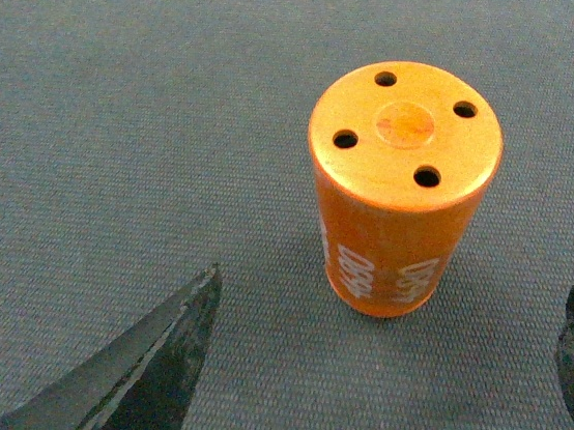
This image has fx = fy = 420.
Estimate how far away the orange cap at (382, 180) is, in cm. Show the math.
Real size ≈ 4.1 cm
Edges: (308, 141), (466, 225)
Apparent size = √((466 - 308)² + (225 - 141)²) = 179 px
Distance from the camera = focal length × real size / apparent size = 420 × 4.1 / 179 = 9.6 cm
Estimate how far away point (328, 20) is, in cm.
25.8
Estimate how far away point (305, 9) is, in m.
0.27
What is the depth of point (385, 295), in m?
0.13
